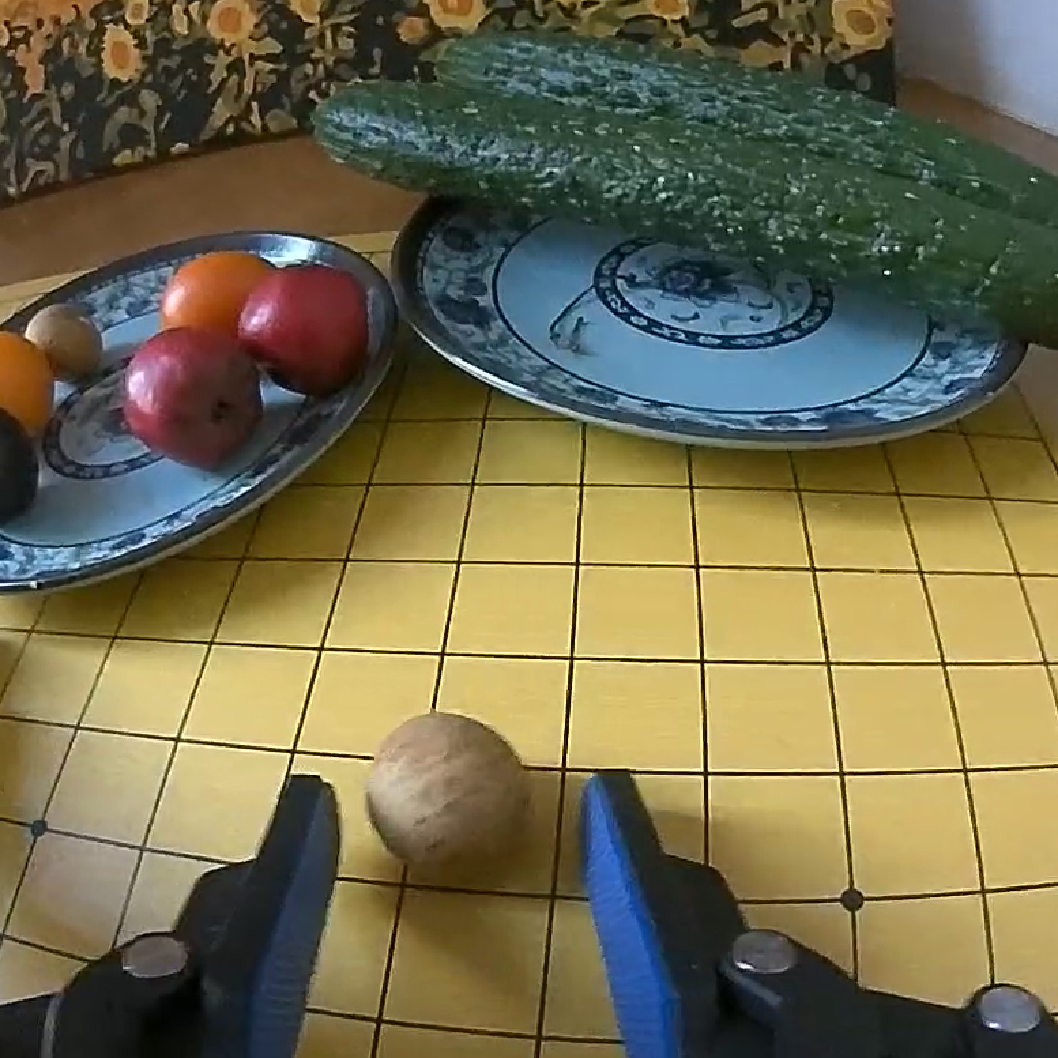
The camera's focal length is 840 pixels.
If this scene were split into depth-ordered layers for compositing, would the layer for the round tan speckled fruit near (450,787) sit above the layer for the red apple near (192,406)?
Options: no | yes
yes
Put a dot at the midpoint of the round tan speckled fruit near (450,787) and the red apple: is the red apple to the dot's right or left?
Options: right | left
left
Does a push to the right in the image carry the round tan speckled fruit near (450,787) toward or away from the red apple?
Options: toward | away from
away from
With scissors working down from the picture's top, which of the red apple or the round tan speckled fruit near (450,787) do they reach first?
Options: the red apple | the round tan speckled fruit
the red apple
